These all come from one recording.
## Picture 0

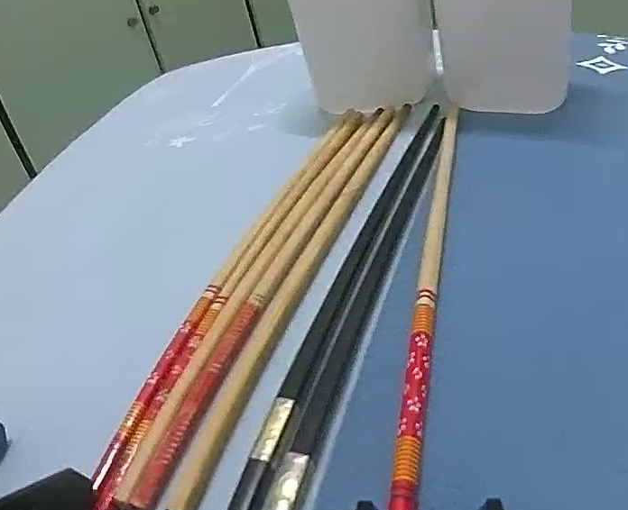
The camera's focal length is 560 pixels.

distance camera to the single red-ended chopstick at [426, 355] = 6.1 inches
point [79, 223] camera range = 12.1 inches
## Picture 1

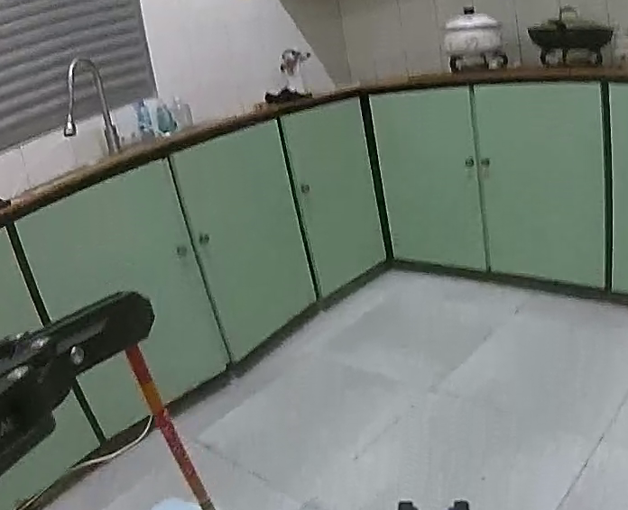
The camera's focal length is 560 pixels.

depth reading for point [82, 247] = 56.3 inches
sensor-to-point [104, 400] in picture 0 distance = 7.2 inches
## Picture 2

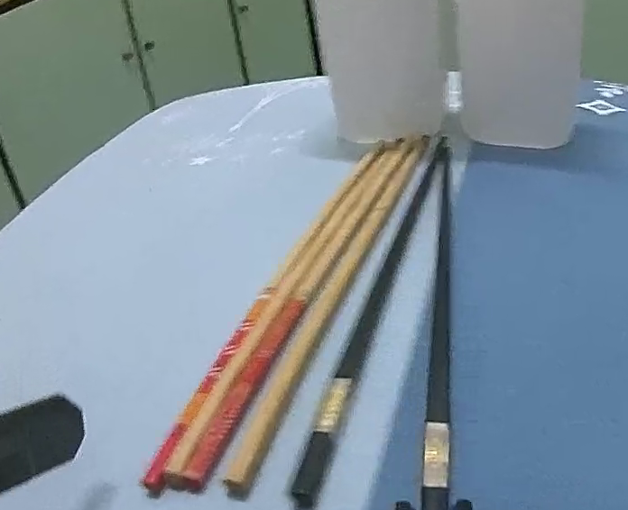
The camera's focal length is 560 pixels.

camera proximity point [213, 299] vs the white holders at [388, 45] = point [213, 299]
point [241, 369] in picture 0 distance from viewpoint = 6.6 inches
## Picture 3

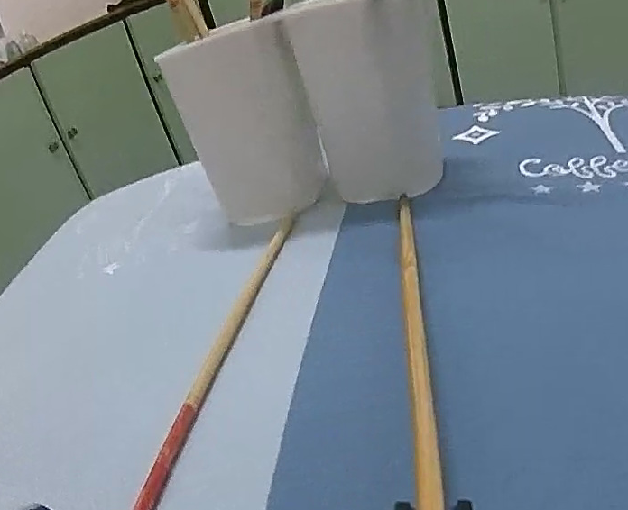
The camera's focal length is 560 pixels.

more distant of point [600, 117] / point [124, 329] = point [600, 117]
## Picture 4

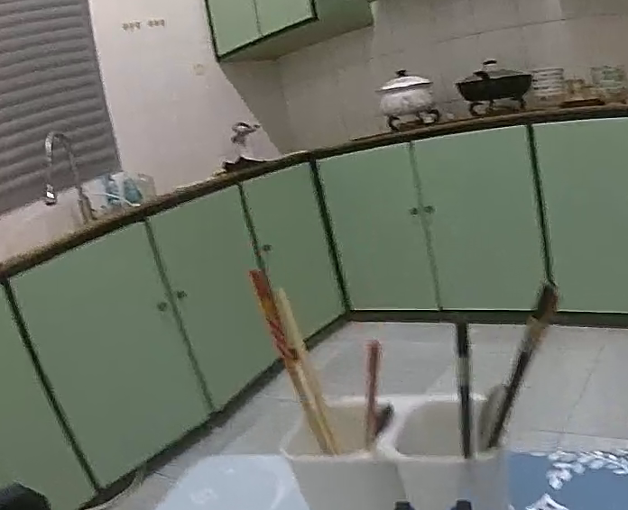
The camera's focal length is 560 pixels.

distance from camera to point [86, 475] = 58.4 inches
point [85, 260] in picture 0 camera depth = 10.5 inches
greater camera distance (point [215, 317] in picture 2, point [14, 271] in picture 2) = point [14, 271] in picture 2
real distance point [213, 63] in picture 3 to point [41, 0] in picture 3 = 91.4 inches
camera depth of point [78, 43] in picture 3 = 63.5 inches
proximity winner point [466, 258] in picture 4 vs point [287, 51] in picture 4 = point [466, 258] in picture 4
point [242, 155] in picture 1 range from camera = 69.4 inches
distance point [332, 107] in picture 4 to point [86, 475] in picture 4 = 83.3 inches
